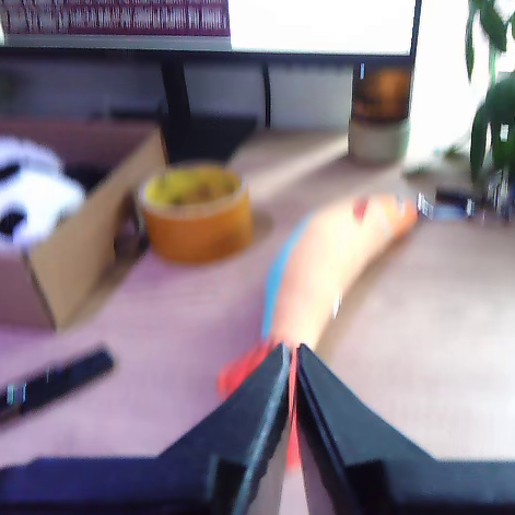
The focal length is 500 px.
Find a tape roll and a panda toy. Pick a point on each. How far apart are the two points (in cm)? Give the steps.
Tape roll: at (219, 231), depth ~ 37.9 cm
Panda toy: at (15, 191), depth ~ 33.3 cm
Difference across the image ~ 13.1 cm
Depth difference = 37.9 - 33.3 = 4.6 cm
Straight-line distance = sqrt(difference across the image**2 + depth difference**2) = sqrt(13.1**2 + 4.6**2) = 13.9 cm
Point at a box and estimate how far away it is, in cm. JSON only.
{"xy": [39, 285], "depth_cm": 30.9}
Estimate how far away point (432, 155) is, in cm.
54.8
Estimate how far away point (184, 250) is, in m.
0.383
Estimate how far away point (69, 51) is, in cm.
49.5
